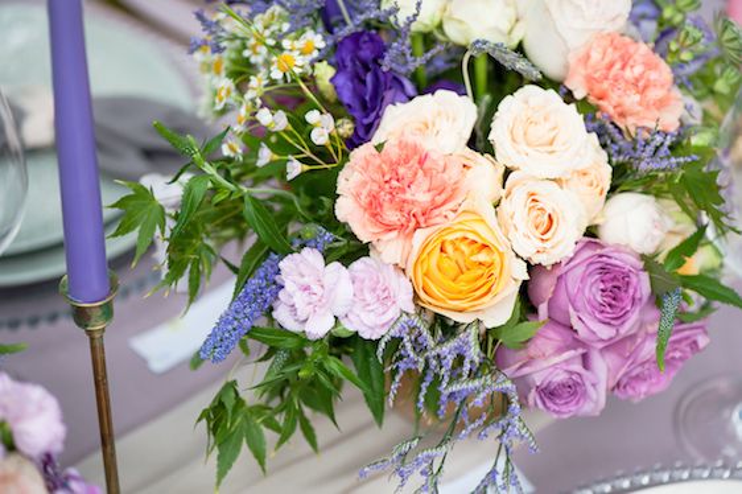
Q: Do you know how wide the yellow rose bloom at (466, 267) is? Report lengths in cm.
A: 5.8
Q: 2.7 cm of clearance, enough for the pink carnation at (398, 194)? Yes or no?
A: No
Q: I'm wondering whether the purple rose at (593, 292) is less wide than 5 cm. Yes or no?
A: No
